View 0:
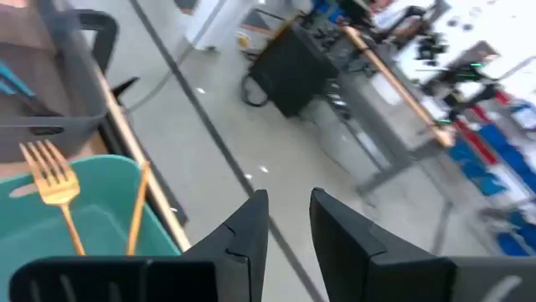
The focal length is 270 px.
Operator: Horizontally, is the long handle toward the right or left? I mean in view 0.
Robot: left
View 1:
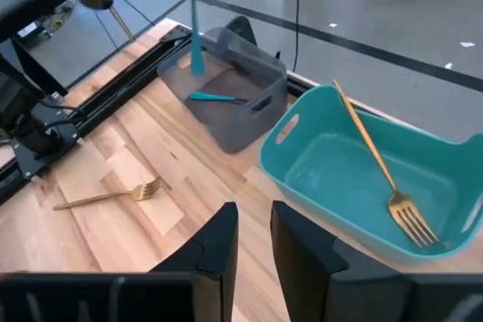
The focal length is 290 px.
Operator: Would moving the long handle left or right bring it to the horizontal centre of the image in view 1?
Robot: left
